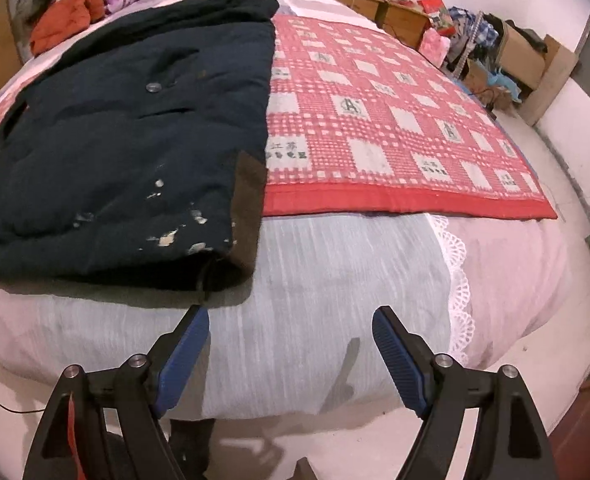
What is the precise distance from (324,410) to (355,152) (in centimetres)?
21.1

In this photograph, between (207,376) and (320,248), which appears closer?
(207,376)

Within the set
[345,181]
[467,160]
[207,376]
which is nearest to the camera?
[207,376]

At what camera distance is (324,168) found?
0.669ft

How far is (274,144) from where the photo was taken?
0.686 feet

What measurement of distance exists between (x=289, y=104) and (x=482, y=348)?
306mm

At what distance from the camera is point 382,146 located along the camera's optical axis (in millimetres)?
236

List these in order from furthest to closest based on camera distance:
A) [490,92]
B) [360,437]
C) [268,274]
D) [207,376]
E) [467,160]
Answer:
[490,92] > [360,437] > [467,160] > [268,274] > [207,376]

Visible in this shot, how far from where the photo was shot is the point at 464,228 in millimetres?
208

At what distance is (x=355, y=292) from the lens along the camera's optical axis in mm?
162

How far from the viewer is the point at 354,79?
1.010ft

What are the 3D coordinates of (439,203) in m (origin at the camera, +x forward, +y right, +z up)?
(0.213, 0.137, 0.035)

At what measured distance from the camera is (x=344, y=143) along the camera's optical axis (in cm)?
22.4

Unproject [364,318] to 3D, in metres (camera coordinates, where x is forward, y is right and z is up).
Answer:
(0.156, 0.045, -0.051)

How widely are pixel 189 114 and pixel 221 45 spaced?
192 mm

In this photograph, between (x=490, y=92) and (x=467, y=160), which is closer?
(x=467, y=160)

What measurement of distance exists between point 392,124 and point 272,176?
171 millimetres

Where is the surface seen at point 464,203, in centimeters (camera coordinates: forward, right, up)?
(22.2, 17.8, 3.8)

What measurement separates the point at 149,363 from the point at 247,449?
602 mm

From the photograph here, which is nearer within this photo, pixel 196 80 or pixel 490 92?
pixel 196 80

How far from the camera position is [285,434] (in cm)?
48.8

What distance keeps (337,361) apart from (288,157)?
0.520 feet

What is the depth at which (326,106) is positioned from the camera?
251mm
